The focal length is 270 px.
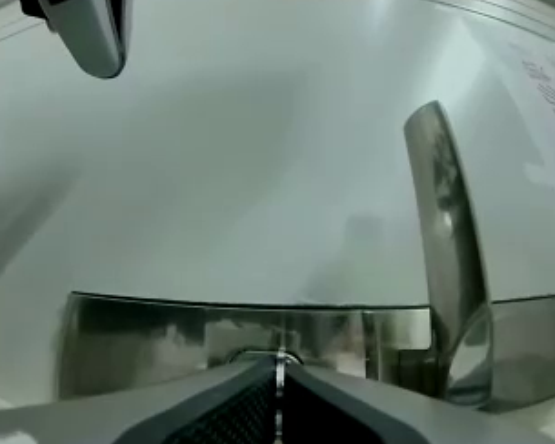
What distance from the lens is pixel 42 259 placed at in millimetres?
163

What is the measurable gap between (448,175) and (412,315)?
82 mm

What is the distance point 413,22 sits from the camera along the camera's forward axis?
279 mm

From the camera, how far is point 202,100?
0.22 metres

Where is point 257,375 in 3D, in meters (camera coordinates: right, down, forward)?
(-0.008, 0.058, 0.095)

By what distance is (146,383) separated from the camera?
12.9cm

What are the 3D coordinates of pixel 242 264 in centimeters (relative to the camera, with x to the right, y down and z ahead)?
(-2.0, 2.5, 15.8)

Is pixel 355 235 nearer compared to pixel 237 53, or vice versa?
pixel 355 235

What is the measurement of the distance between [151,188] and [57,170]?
99 mm

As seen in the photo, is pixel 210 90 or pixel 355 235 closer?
pixel 355 235

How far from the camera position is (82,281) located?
15.6cm

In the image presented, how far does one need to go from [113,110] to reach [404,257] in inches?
10.45

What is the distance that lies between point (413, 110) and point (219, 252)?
7.67 inches

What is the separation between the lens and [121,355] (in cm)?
13.5

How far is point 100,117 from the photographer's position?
218 mm

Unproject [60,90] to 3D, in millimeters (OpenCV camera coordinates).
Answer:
(-239, -145, 244)

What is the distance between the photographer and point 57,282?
15.5 centimetres

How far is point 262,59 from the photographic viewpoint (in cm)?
24.1

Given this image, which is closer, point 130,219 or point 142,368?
point 142,368

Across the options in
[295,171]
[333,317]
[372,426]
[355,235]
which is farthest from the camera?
[295,171]

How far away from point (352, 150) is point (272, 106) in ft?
0.24

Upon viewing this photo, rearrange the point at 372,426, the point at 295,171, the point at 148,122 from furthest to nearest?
1. the point at 148,122
2. the point at 295,171
3. the point at 372,426
